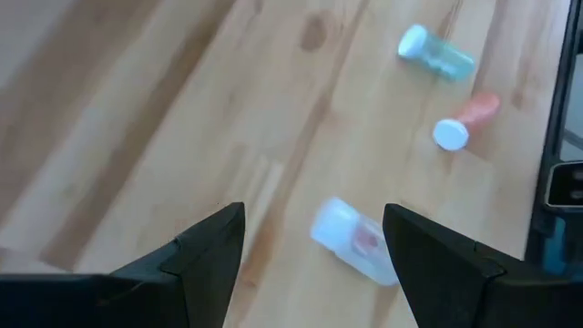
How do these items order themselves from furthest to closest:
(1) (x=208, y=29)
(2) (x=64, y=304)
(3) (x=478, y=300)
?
(1) (x=208, y=29) → (3) (x=478, y=300) → (2) (x=64, y=304)

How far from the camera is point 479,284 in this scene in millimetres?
62

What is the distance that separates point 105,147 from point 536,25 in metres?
0.44

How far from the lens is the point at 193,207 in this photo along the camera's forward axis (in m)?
0.19

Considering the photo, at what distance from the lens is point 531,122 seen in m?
0.29

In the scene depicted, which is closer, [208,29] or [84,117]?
[84,117]

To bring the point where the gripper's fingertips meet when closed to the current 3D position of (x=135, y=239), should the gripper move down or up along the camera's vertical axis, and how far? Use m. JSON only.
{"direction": "down", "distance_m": 0.026}

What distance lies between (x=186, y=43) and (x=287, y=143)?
0.10 meters

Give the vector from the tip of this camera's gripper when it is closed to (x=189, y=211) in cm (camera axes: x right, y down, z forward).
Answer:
(-7.8, 1.0, 8.2)

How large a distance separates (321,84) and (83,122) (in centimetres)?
16.6

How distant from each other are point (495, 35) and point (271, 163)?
0.28 m

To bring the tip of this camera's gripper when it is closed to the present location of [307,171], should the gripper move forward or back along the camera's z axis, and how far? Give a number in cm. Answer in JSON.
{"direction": "forward", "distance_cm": 11.0}

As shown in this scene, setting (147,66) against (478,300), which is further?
(147,66)

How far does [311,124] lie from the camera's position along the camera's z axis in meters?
0.23

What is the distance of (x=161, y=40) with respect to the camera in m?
0.20

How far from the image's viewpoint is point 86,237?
0.568 ft

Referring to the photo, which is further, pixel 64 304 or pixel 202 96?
pixel 202 96

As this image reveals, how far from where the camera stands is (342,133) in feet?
0.76

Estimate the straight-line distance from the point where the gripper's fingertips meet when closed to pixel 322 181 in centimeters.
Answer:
11.3

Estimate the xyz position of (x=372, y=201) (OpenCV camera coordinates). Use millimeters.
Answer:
(61, 28, 230)

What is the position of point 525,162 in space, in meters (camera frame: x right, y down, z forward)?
(0.225, -0.004, 0.284)

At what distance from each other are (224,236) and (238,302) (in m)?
0.13

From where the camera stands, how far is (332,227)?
8.25 inches

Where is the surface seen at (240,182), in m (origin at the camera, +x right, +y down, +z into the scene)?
(-0.036, 0.011, 0.204)

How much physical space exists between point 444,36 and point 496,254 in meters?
0.28

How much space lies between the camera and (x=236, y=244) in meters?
0.09

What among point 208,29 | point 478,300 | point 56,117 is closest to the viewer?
point 478,300
